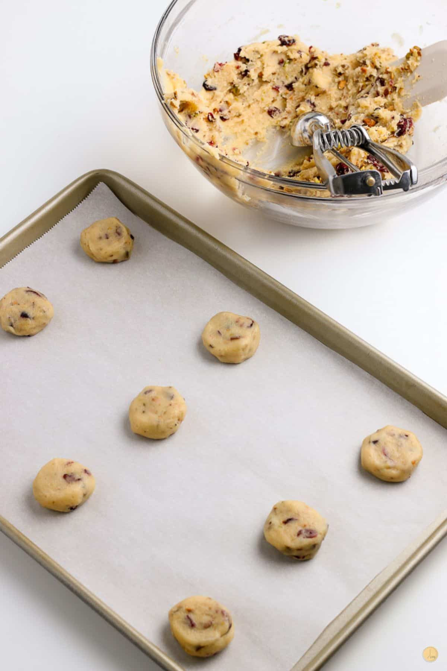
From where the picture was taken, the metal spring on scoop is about 90.1 cm away.
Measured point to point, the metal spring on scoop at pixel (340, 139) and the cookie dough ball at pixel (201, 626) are 38.8 cm apart.
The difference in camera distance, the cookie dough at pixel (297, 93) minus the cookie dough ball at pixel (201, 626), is 17.4 cm.
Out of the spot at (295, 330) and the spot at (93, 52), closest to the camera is the spot at (295, 330).
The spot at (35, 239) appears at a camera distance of 98.4 cm.
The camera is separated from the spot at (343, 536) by 86.0 cm.
